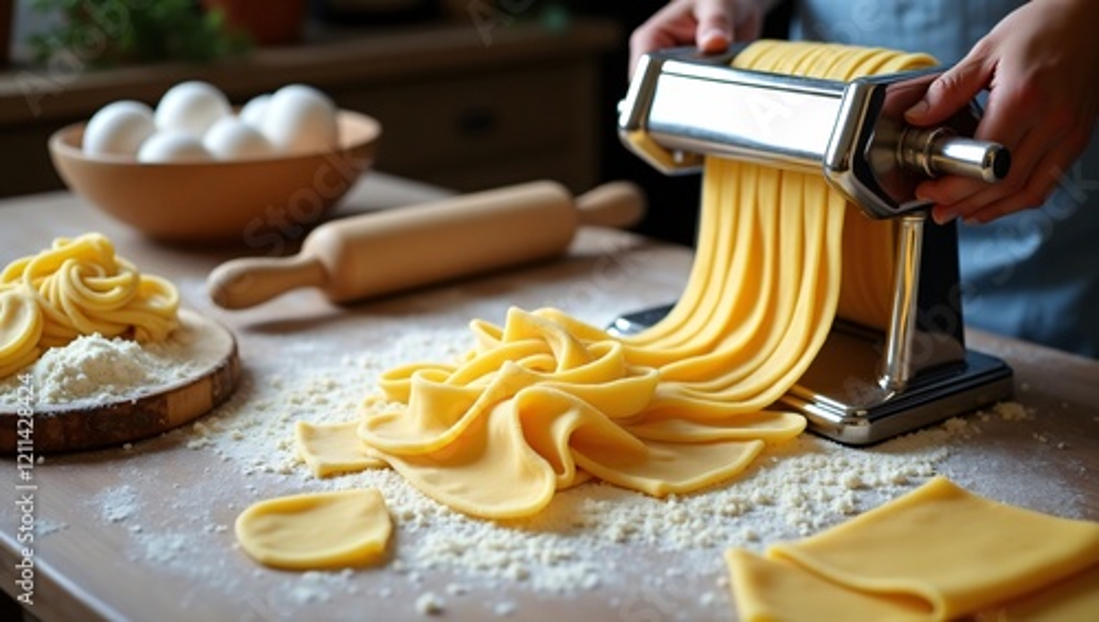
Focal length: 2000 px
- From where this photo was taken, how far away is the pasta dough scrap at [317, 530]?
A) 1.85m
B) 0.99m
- B
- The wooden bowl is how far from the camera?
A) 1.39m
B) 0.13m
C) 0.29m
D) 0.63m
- A
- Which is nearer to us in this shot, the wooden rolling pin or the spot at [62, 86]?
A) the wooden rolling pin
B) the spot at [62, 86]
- A
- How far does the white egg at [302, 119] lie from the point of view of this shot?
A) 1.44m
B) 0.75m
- A
